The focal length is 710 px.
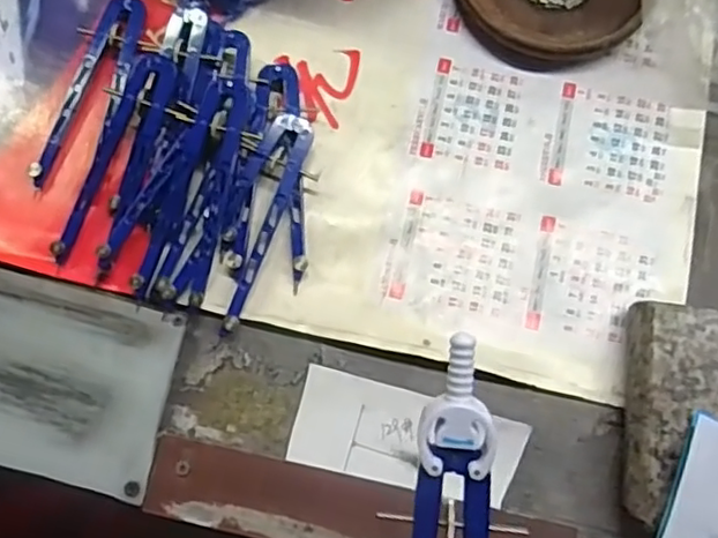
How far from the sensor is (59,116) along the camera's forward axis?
0.39m

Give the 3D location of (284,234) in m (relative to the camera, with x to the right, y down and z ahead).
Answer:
(-0.040, -0.018, 0.377)

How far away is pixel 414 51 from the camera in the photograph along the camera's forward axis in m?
0.41

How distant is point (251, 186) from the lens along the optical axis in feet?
1.24

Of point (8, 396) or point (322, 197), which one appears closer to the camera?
point (8, 396)

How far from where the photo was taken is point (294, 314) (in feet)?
1.20

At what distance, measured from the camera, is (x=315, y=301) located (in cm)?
36.9

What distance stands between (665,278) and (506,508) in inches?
5.71

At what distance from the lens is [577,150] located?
15.75 inches

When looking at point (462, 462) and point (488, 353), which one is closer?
point (462, 462)

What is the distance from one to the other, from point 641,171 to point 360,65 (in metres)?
0.17

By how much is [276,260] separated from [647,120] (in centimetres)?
22.0

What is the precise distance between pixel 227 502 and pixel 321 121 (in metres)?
0.21

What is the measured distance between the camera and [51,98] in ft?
1.29

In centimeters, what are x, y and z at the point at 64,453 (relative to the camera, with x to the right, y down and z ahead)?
(-14.2, 8.8, 33.6)

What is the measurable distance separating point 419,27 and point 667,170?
160 mm

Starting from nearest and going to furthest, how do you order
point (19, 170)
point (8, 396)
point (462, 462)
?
point (462, 462), point (8, 396), point (19, 170)

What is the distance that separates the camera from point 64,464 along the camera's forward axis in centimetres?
33.4

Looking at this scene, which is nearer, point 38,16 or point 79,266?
point 79,266

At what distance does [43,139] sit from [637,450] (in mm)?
347

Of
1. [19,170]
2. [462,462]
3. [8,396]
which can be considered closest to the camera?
[462,462]

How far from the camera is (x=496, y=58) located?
41.3 cm

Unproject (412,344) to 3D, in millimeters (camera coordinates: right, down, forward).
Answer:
(27, 38, 363)
